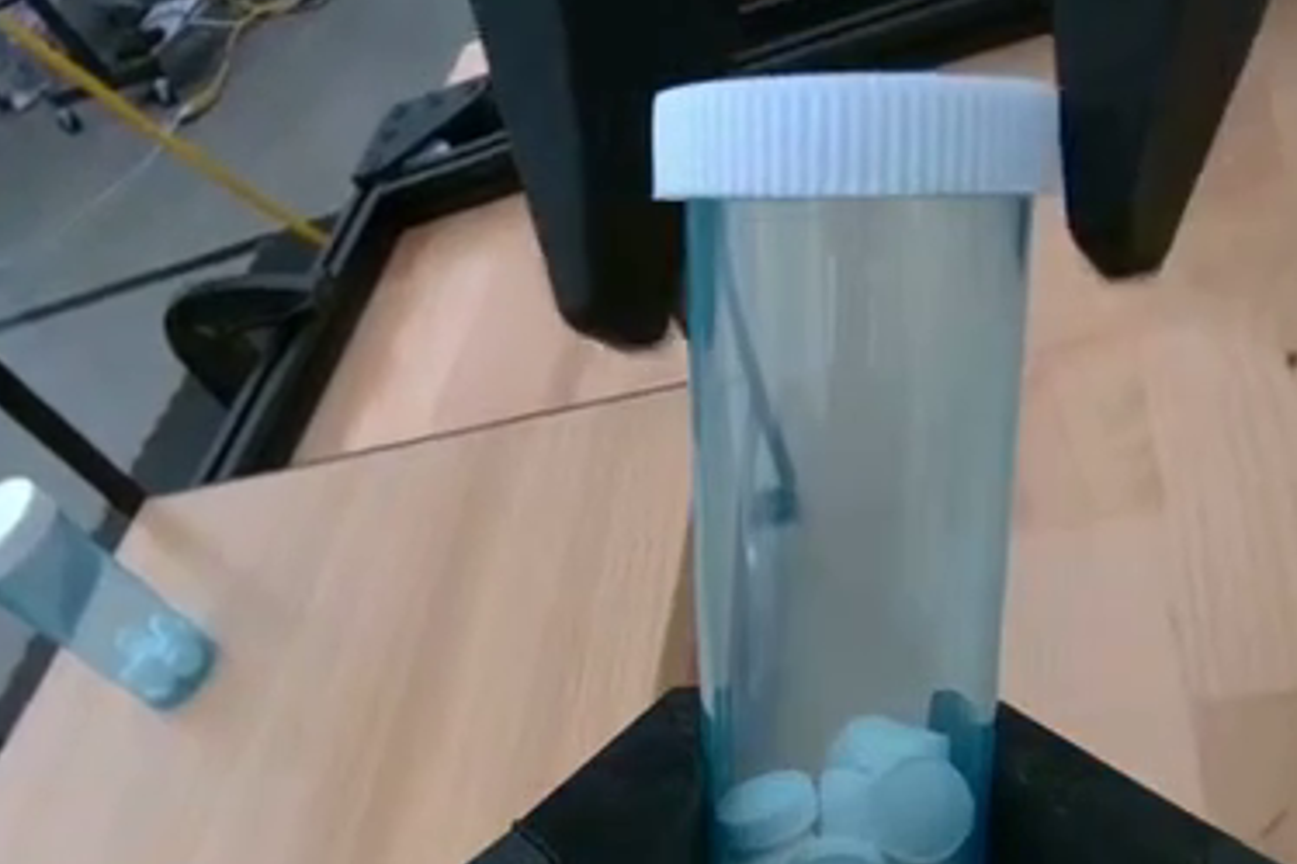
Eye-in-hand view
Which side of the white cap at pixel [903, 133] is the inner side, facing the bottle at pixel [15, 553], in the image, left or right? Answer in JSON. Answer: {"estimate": "left"}
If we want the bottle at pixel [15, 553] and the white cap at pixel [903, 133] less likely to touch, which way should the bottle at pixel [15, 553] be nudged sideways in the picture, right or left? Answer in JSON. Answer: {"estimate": "left"}
